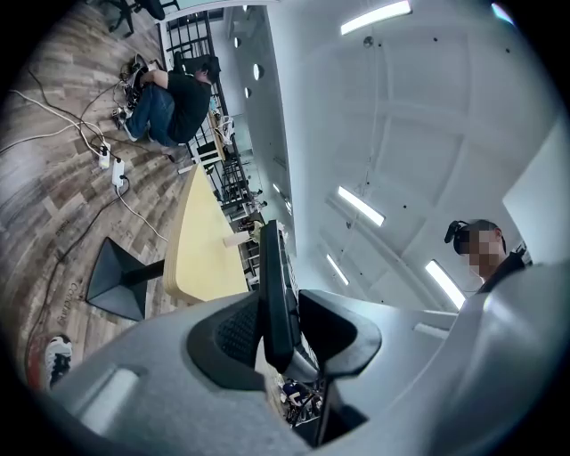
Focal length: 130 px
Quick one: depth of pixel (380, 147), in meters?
Approx. 2.434 meters.
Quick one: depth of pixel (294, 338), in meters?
Approx. 0.073 meters.
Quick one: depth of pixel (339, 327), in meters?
Approx. 0.060 meters.
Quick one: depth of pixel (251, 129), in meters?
Approx. 4.831 meters.
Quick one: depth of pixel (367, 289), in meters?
Approx. 3.964 meters.
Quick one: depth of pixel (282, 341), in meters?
Approx. 0.068 meters.
